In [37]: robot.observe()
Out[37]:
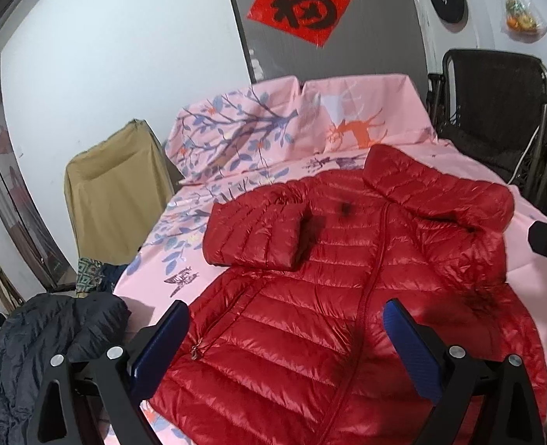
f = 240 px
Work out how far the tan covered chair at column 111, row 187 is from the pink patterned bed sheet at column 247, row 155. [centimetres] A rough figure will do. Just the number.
55
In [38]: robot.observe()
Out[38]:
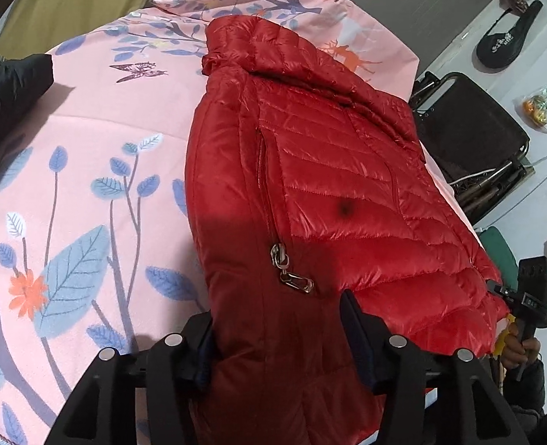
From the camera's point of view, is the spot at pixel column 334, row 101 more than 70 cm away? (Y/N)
N
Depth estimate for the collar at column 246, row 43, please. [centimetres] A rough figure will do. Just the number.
28
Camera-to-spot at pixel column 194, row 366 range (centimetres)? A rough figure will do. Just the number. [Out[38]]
6
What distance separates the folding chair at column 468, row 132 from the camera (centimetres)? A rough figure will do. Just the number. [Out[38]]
66
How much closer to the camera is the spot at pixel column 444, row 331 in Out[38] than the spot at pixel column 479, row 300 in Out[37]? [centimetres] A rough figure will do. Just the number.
7
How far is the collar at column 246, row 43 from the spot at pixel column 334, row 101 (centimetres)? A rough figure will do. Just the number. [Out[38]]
17
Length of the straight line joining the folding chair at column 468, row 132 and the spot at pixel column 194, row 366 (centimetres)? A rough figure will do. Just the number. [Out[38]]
108
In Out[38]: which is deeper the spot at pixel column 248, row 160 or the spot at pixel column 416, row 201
spot at pixel column 416, row 201
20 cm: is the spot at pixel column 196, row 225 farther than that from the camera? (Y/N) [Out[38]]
N
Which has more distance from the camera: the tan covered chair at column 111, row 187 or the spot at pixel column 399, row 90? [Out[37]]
tan covered chair at column 111, row 187
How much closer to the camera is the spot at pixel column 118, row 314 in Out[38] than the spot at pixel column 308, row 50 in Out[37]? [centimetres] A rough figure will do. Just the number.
67
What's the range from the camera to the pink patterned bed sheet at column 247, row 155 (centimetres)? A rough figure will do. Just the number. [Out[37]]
80
